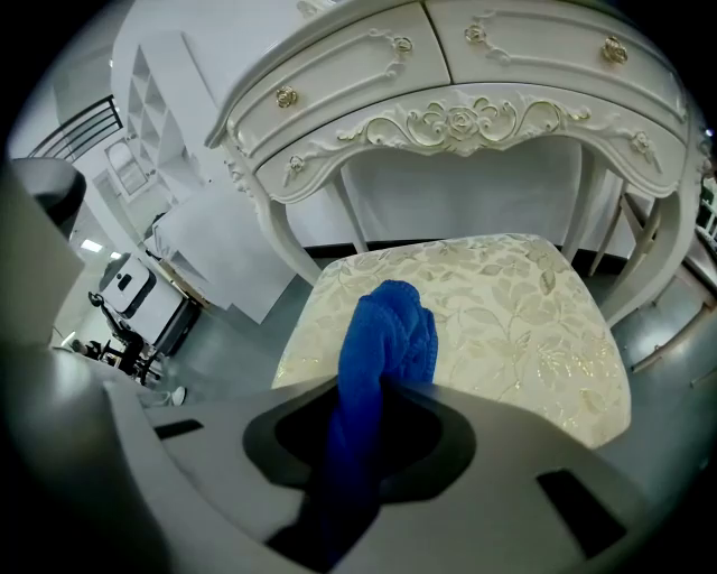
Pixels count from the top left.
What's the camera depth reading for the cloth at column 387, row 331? 99 millimeters
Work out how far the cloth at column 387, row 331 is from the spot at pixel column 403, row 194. 689 millimeters
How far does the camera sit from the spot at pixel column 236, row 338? 964 millimeters
